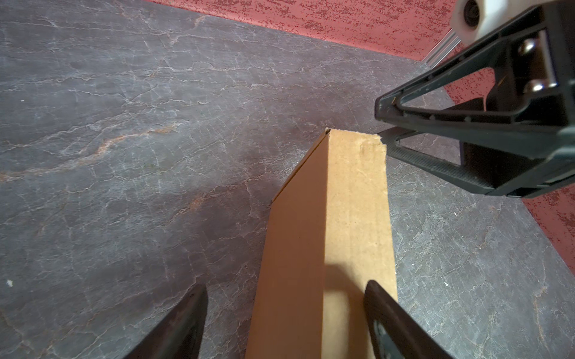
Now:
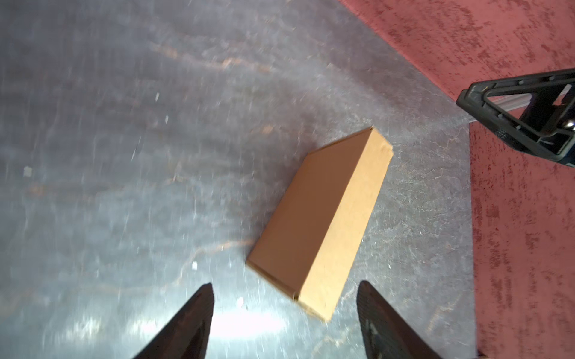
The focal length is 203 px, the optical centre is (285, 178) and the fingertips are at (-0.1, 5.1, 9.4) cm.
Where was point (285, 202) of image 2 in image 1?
[262, 290]
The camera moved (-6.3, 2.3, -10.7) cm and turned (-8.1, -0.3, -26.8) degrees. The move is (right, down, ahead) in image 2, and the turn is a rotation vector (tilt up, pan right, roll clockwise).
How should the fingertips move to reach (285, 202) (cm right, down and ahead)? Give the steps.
In image 1: (262, 290)
Lens distortion: small
Without the rotation = (262, 290) rotated by (8.1, 0.3, 26.8) degrees = (226, 236)
Disparity in x = 226 - 285 = -59 px
Pixels from centre = 226 - 285 = -59 px
Depth = (focal length × move right - pixels from centre × move ahead) / disparity = (203 × (-6.3) - (-59) × (-10.7)) / (-59) = (-1278.9 - 631.3) / (-59) = -1910.2 / (-59) = 32.4 cm
Right of the camera = (x - centre x) × depth / focal length = (285 - 285) × 32.4 / 203 = 0.0 cm
Down from the camera = (y - centre y) × depth / focal length = (202 - 178) × 32.4 / 203 = 3.8 cm
Offset = (right, down, depth) - fingertips = (0.0, 3.8, 32.4) - (-0.1, 5.1, 9.4) = (0.1, -1.3, 23.0) cm
Between the fingers? no
